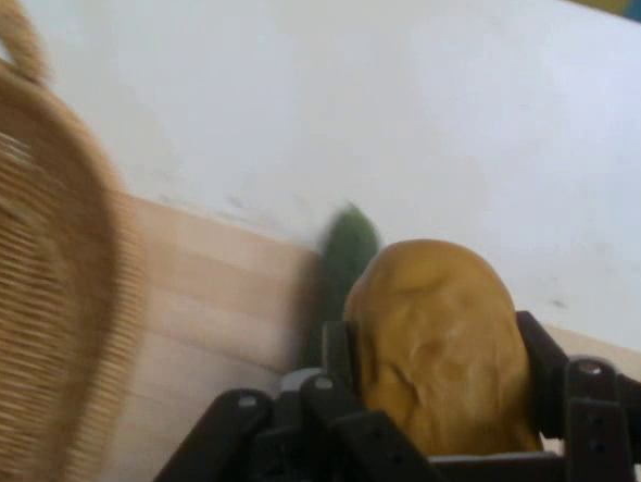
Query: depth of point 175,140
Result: 38.8 centimeters
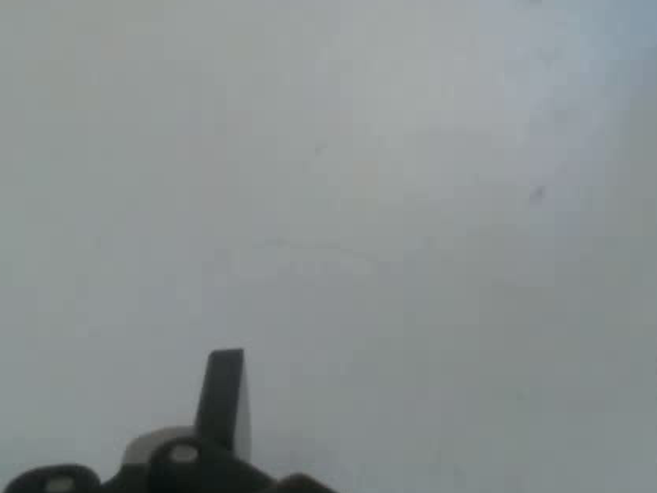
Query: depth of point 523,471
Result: 34.8 centimeters
